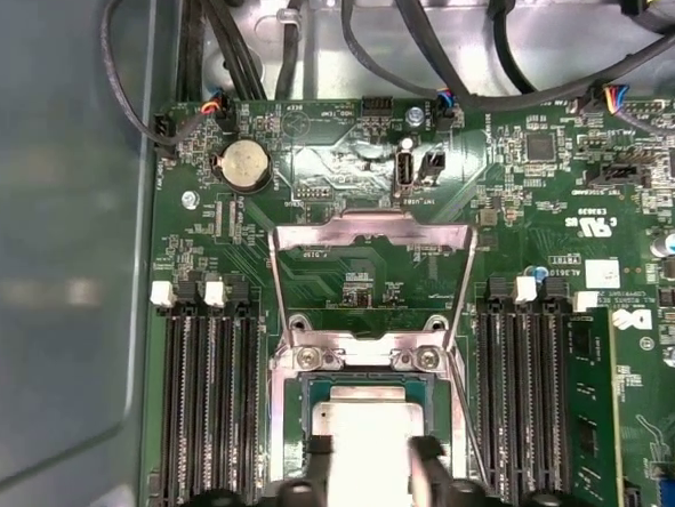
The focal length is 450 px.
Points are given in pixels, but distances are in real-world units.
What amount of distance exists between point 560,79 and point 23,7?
203 millimetres

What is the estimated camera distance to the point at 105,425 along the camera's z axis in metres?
0.159

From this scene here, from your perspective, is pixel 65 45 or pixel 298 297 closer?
pixel 65 45

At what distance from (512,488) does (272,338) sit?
0.357 ft

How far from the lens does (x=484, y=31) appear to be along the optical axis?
209 millimetres

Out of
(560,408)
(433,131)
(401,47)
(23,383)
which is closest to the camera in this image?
(23,383)

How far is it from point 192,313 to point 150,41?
0.384ft

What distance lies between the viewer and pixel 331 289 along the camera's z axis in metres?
0.184

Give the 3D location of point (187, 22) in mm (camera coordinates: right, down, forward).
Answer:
(-71, -110, 216)

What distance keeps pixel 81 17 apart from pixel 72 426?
0.430 ft

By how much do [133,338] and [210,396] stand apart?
0.038 meters

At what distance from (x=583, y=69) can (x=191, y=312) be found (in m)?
0.202

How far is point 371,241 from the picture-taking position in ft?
0.599

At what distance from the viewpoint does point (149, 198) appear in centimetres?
19.0

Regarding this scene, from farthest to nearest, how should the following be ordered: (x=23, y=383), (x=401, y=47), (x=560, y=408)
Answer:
(x=401, y=47) > (x=560, y=408) > (x=23, y=383)

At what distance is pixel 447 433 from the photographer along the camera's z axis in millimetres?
173

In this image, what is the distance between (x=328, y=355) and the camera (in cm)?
17.5

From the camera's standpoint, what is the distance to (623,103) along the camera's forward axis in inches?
7.46

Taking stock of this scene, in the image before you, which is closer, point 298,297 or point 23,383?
point 23,383

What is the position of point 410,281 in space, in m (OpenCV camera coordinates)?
(0.030, 0.011, 0.183)

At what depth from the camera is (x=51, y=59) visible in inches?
5.19

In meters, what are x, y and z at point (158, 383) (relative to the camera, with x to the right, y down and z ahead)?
(-0.072, 0.052, 0.179)
